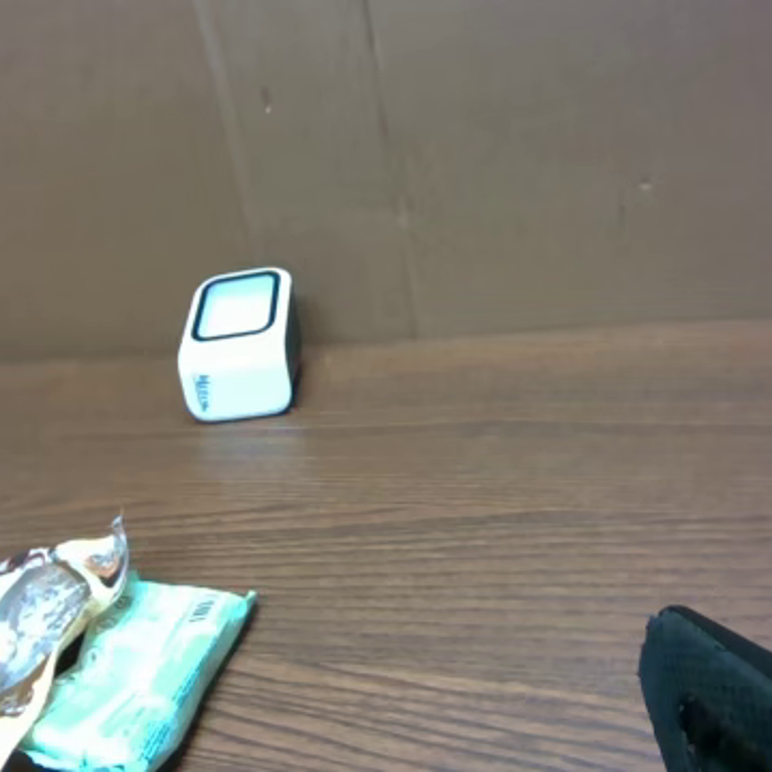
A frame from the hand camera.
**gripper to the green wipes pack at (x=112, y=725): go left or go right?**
Left.

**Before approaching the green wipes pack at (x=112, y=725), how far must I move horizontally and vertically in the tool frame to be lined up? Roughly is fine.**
0.08 metres left, then 0.17 metres down.

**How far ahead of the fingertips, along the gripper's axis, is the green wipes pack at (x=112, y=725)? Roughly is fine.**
0.12 metres.

